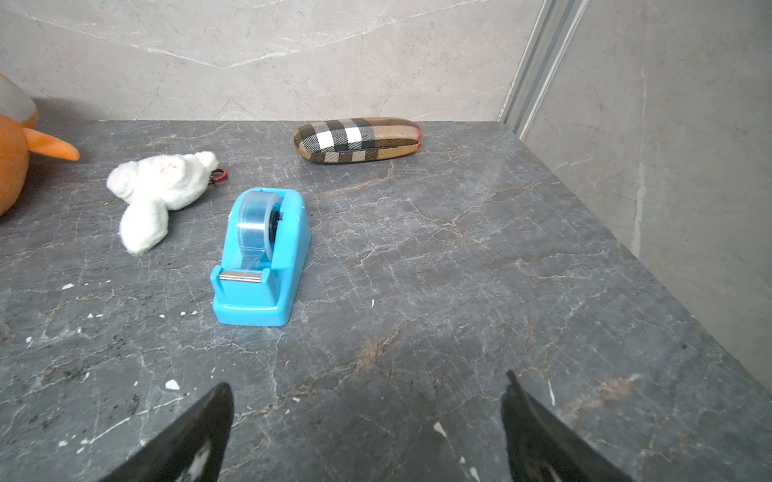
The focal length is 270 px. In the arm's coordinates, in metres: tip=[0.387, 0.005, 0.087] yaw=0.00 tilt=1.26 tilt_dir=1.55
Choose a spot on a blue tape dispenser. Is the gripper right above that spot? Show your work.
Blue tape dispenser: pixel (260, 258)
Going straight down, the gripper lands at: (367, 445)
Gap right in the picture ≈ -0.078 m
Gap up in the picture ≈ 0.092 m
Picture right, in the arm's axes = (cos(yaw), sin(yaw)) = (cos(0.00), sin(0.00)) = (1.000, 0.000)
Picture up, in the arm's axes = (-sin(yaw), cos(yaw)) = (0.000, 1.000)
Move = gap right × picture right + gap up × picture up = -0.078 × (1.000, 0.000) + 0.092 × (0.000, 1.000) = (-0.078, 0.092) m
Goal = tip + move = (0.387, 0.005) + (-0.078, 0.092) = (0.309, 0.097) m
Length of the move = √((-0.078)² + 0.092²) = 0.121 m
Lined up (within 0.02 m)? 0.121 ≥ 0.02, so no
